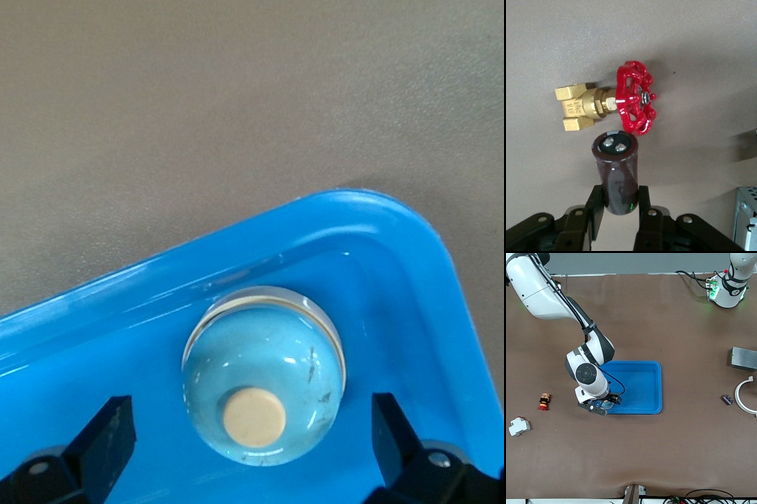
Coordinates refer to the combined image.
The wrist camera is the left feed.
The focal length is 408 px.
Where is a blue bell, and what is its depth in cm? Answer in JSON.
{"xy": [263, 375], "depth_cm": 12.9}
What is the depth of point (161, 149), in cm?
16.3
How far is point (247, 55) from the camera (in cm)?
15.5
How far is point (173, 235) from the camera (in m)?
0.168
